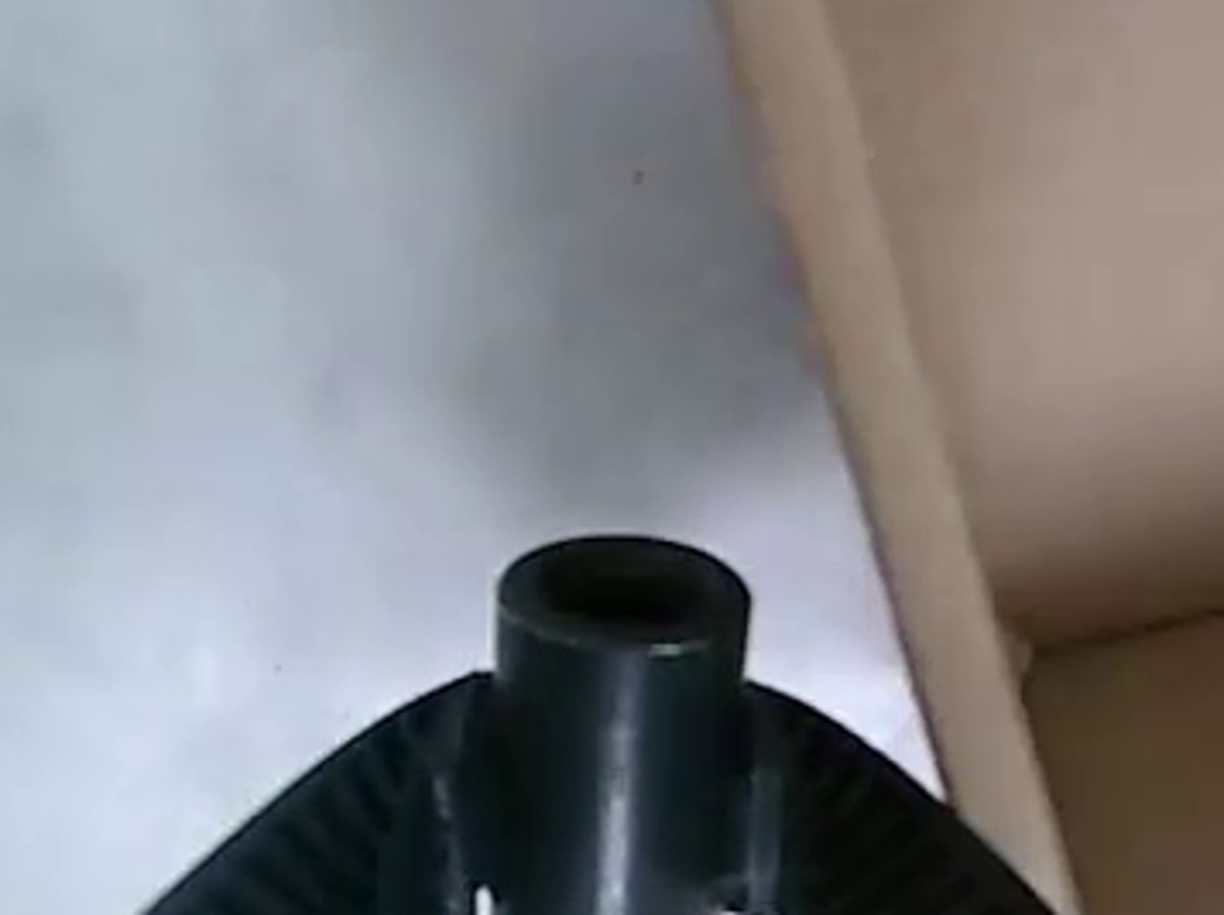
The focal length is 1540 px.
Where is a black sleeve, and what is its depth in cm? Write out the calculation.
Pixel: (615, 834)
Edges: (437, 793), (783, 793)
Apparent size = 783 - 437 = 346 px
True size: about 2.6 cm
Depth = focal length * true size / apparent size = 1540 * 2.6 / 346 = 11.6 cm
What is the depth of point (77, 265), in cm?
13.6
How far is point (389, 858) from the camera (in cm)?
10.5
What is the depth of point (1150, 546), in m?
0.144
